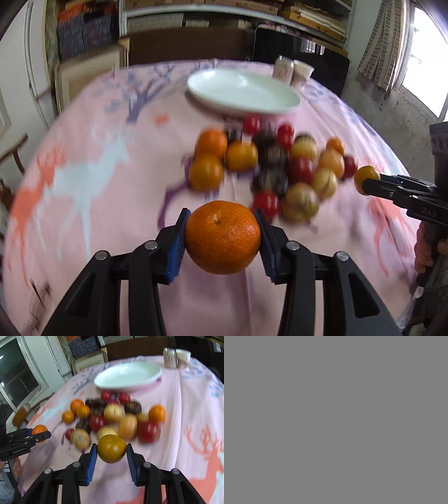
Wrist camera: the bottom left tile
**Question:** Tell me if the smaller yellow-orange mandarin @ column 112, row 449 is wider than 20 millimetres. Return a boolean.
**Answer:** true

**Question:** What's the distance between the smaller yellow-orange mandarin @ column 112, row 449 and the white plate @ column 127, row 376? Spell it out.
**Answer:** three hundred thirty-one millimetres

**Question:** Need depth of the smaller yellow-orange mandarin @ column 112, row 449 from the camera. Spell it out.
**Answer:** one hundred six millimetres

**Question:** Along the viewing direction, how far away is the white plate @ column 127, row 376? Spell it out.
**Answer:** three hundred fifty-six millimetres

